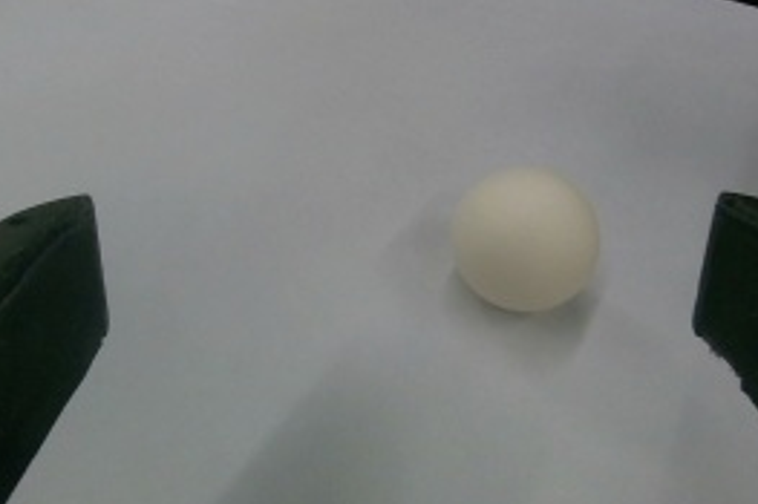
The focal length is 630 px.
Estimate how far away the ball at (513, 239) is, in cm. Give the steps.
Physical size ≈ 4.0 cm
Opposite edges: (451, 239), (600, 239)
Size in the image = 600 - 451 = 149 px
Depth = focal length × physical size / size in the image = 630 × 4.0 / 149 = 16.9 cm
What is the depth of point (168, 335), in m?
0.168
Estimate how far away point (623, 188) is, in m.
0.229
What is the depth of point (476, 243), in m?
0.166
